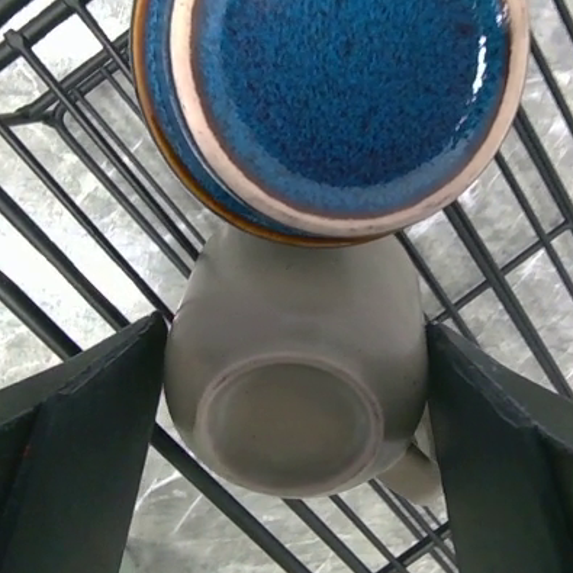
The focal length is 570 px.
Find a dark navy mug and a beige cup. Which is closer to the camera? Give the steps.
Dark navy mug: at (330, 58), depth ≈ 8.0 cm
Beige cup: at (295, 356), depth ≈ 11.0 cm
Comparison: 8.0 < 11.0
Closer: dark navy mug
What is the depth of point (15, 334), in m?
0.30
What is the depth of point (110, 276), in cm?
30.1
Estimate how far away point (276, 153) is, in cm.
8.2
